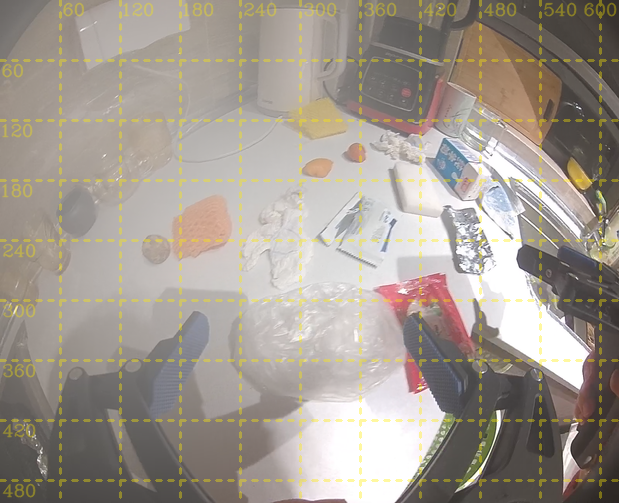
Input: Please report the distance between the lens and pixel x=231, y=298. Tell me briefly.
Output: Close to 22.8 cm.
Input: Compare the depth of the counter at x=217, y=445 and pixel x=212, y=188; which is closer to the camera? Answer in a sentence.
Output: The counter at x=217, y=445 is closer to the camera.
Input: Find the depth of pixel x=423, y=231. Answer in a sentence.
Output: I'd say 29.3 cm.
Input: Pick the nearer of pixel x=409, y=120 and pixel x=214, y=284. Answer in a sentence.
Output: It's pixel x=214, y=284.
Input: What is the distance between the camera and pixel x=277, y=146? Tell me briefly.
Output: Somewhere near 38.0 cm.
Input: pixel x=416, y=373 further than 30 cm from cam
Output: No.
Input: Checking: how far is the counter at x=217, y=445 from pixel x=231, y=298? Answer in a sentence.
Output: It's about 14.8 cm.
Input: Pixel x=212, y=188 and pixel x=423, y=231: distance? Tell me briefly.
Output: Around 29.9 cm, point to point.
